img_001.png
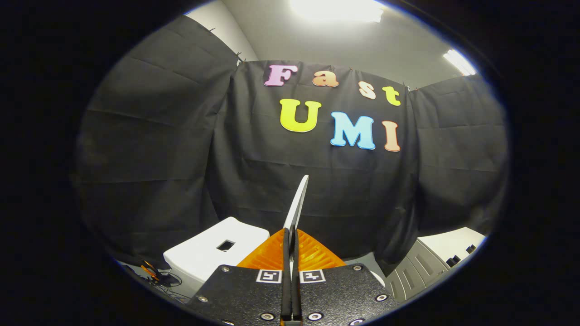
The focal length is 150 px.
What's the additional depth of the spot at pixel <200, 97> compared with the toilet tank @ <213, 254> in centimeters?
48.9 cm.
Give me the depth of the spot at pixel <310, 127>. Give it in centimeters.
104.7 cm.
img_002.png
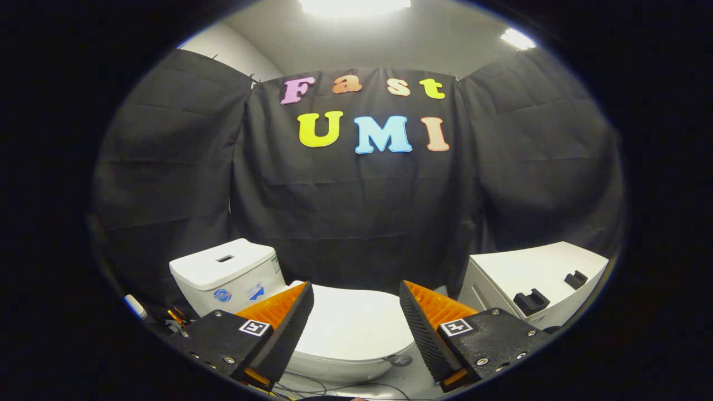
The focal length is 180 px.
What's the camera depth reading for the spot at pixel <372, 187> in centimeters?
110.3 cm.
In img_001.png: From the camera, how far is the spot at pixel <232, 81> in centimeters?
100.6 cm.
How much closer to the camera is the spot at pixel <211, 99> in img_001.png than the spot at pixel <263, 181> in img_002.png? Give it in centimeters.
19.1 cm.
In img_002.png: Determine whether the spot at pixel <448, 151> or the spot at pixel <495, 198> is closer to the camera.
The spot at pixel <495, 198>.
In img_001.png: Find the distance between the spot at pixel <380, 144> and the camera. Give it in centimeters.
103.5 cm.
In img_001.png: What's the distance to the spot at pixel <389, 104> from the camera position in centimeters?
105.5 cm.
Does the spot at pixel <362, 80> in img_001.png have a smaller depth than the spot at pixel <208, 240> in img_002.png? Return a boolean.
False
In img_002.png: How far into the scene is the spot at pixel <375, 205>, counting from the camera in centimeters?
110.8 cm.
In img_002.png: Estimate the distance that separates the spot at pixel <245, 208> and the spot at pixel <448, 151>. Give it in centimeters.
143.1 cm.
